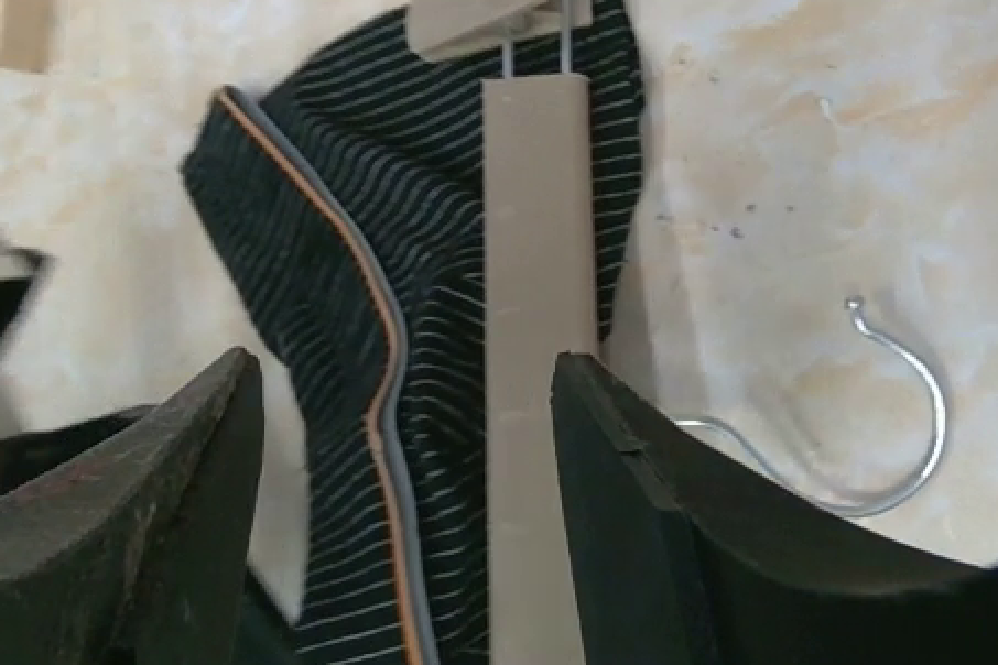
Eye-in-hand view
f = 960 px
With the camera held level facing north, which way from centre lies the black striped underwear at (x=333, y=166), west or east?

west

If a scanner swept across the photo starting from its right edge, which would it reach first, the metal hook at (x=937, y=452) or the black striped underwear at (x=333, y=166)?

the metal hook

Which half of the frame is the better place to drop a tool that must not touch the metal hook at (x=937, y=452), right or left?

left

